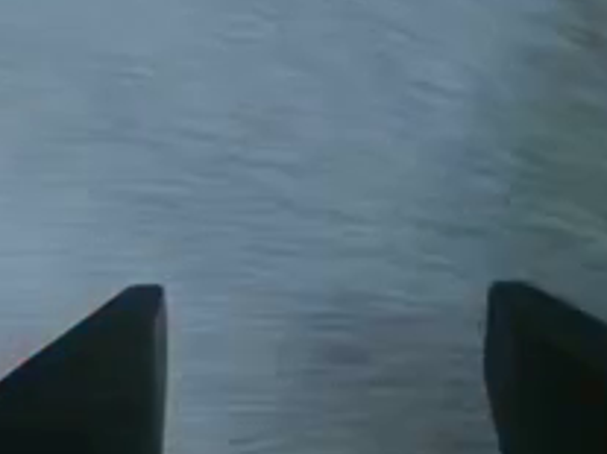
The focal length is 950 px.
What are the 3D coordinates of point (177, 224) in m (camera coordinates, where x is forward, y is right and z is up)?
(0.144, -0.019, 0.001)

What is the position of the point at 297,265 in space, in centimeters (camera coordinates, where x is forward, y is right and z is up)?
(14.0, -0.1, -0.5)

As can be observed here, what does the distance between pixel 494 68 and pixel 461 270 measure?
0.028 meters

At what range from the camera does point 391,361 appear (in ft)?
0.454

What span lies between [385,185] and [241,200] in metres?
0.022

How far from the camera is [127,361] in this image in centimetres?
8.5

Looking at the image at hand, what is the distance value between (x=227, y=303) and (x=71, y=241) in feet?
0.090

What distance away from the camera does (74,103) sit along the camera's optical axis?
0.146 m

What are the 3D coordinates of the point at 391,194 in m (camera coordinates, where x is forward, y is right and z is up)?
(0.135, 0.012, 0.005)

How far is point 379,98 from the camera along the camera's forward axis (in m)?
0.134

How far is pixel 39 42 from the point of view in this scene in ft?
0.481

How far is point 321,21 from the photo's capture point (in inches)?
5.28

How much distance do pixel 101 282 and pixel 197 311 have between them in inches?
0.66

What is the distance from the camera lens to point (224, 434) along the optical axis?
147 mm

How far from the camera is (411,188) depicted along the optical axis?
13.4 cm

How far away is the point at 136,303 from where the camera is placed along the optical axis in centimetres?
10.0

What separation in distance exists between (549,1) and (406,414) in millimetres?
61
